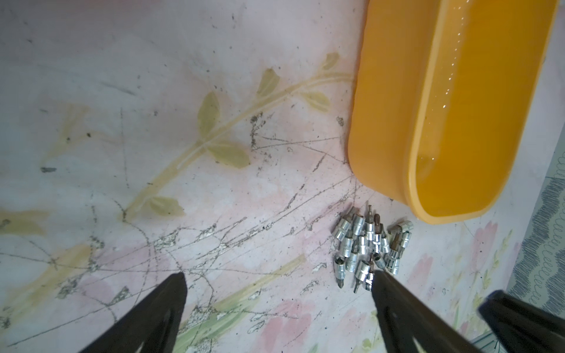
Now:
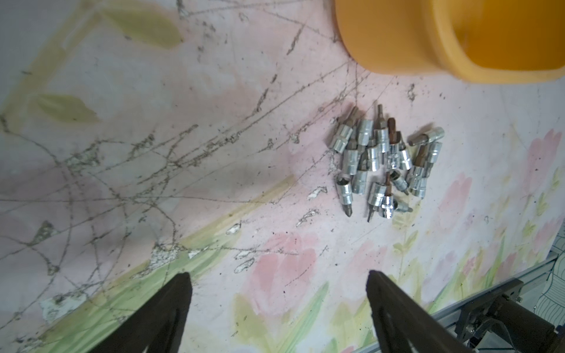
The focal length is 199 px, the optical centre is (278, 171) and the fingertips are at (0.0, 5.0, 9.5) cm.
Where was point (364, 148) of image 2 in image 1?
[356, 237]
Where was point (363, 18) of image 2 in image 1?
[367, 165]
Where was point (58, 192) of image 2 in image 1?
[141, 264]
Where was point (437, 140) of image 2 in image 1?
[408, 230]
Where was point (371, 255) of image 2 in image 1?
[353, 320]
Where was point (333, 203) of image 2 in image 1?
[329, 276]
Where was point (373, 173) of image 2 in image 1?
[361, 254]
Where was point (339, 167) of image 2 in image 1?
[337, 248]
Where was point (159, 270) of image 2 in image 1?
[192, 329]
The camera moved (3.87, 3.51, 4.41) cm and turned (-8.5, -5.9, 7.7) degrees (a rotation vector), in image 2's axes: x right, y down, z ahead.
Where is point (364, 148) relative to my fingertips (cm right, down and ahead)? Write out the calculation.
In image 1: (356, 237)
Lens distortion: small, but non-square pixels can throw off triangulation
Depth ≈ 15.0 cm
Right of the camera = (x − centre x) × depth ÷ focal length = (364 − 278) × 15.0 ÷ 199 = 6.5 cm
Down from the camera = (y − centre y) × depth ÷ focal length = (148 − 171) × 15.0 ÷ 199 = -1.7 cm
From the fingertips = (right, down, depth) − fingertips = (6.5, -1.7, 15.0) − (0.0, 5.0, 9.5) = (6.5, -6.7, 5.5) cm
Between the fingers? no
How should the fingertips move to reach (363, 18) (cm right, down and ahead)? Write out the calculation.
In image 1: (367, 165)
Lens distortion: small, but non-square pixels can throw off triangulation
Depth ≈ 9.8 cm
Right of the camera ≈ 4.2 cm
Down from the camera ≈ -7.1 cm
From the fingertips = (right, down, depth) − fingertips = (4.2, -7.1, 9.8) − (0.0, 5.0, 9.5) = (4.2, -12.1, 0.3) cm
Between the fingers? no
